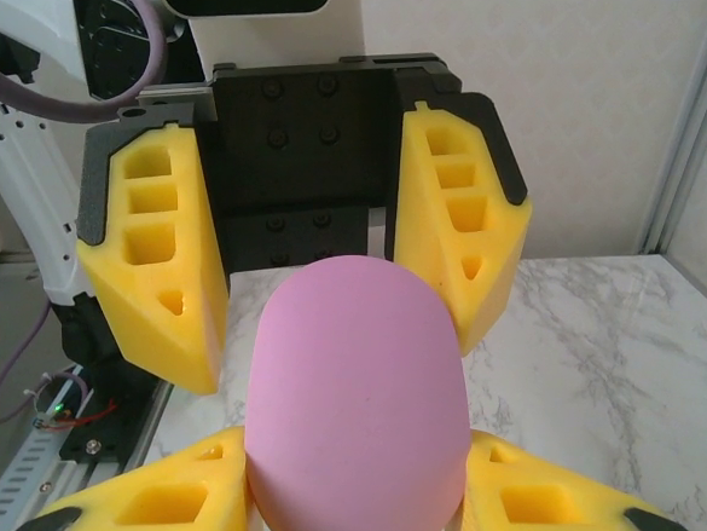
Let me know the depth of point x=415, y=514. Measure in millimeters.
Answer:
I'd estimate 75 millimeters.
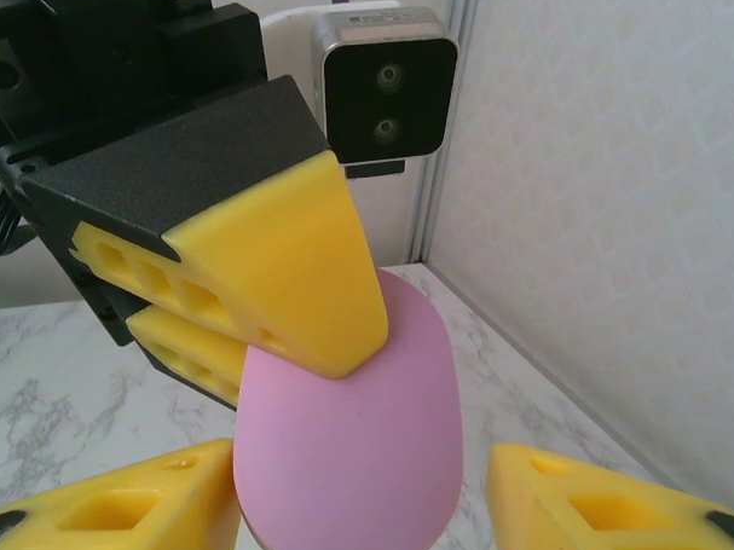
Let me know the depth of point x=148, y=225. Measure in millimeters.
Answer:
I'd estimate 67 millimeters.
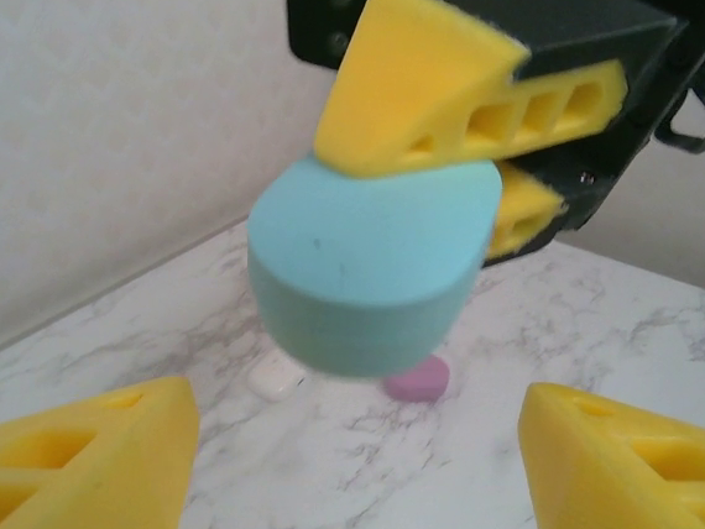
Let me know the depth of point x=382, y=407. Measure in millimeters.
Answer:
I'd estimate 434 millimeters.
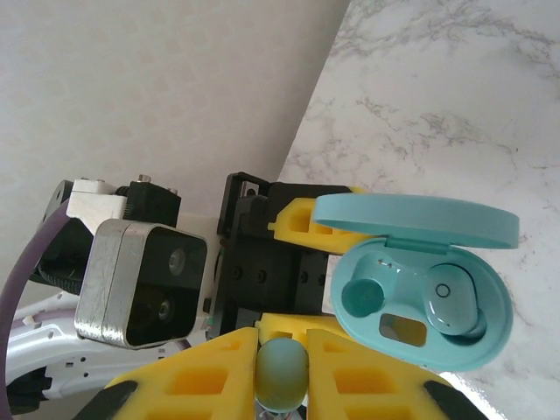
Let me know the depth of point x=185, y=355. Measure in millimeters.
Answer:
I'd estimate 73 millimeters.
